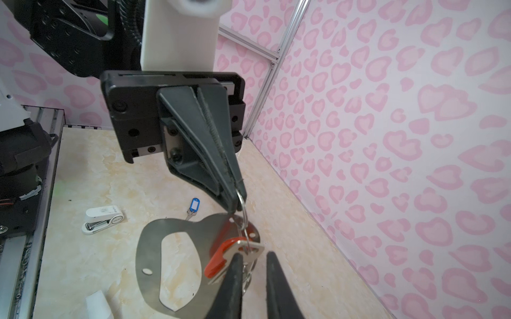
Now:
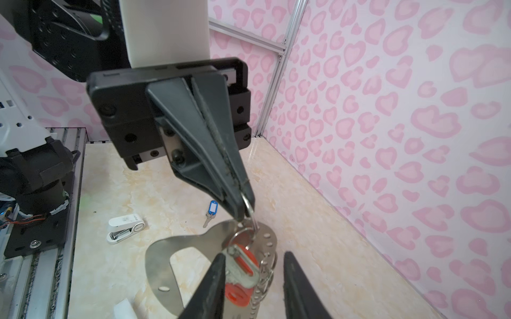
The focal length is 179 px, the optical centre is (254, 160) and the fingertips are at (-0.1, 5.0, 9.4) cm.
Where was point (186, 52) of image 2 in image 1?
[193, 63]
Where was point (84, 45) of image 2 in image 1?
[88, 43]
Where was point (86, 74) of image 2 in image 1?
[88, 69]
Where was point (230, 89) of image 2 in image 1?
[229, 101]
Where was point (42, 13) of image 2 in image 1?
[48, 7]
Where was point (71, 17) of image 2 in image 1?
[78, 17]
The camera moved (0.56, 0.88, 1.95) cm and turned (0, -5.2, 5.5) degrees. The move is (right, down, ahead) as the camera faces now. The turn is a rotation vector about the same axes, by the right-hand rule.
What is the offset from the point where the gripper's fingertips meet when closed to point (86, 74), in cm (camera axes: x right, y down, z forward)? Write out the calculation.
Same point in image 1: (88, 69)
Lens distortion: small
Without the rotation = (88, 69) rotated by (0, 5.2, -5.5) degrees = (109, 90)
Parallax in x = 109 − 86 = 23 px
Pixels from centre = 109 − 254 = -145 px
Depth = (focal length × move right − pixels from centre × move ahead) / parallax = (179 × 0.56 − (-145) × 1.95) / 23 = (100.24 − (-282.75)) / 23 = 382.99 / 23 = 16.7 cm
Right of the camera ≈ -15.6 cm
Down from the camera ≈ -7.6 cm
Offset = (right, down, depth) − fingertips = (-15.6, -7.6, 16.7) − (-0.1, 5.0, 9.4) = (-15.5, -12.6, 7.3) cm
Would closing now pinch that exact spot? no
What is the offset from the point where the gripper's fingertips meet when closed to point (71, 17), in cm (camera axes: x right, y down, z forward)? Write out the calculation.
Same point in image 1: (78, 17)
Lens distortion: small
Without the rotation = (78, 17) rotated by (0, 5.2, -5.5) degrees = (96, 44)
Parallax in y = 44 − 17 = 27 px
Pixels from centre = 44 − 160 = -116 px
Depth = (focal length × move down − pixels from centre × move ahead) / parallax = (179 × 0.88 − (-116) × 1.95) / 27 = (157.52 − (-226.2)) / 27 = 383.72 / 27 = 14.2 cm
Right of the camera ≈ -14.5 cm
Down from the camera ≈ -10.6 cm
Offset = (right, down, depth) − fingertips = (-14.5, -10.6, 14.2) − (-0.1, 5.0, 9.4) = (-14.4, -15.6, 4.8) cm
Would closing now pinch that exact spot? no
